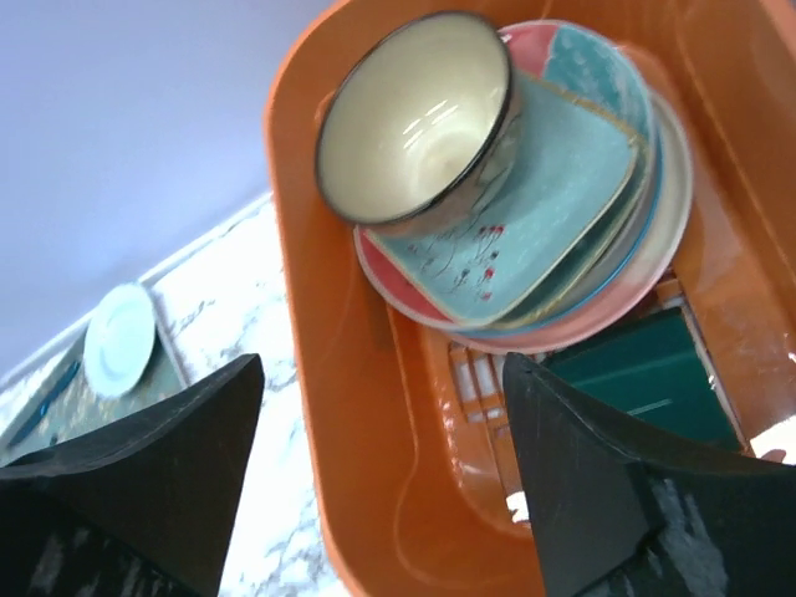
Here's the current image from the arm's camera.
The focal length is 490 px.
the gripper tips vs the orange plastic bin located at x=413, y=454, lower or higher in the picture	higher
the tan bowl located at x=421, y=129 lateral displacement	0.8 in to the right
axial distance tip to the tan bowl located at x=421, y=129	7.3 in
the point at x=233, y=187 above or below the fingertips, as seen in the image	above
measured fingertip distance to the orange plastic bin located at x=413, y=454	8.5 in
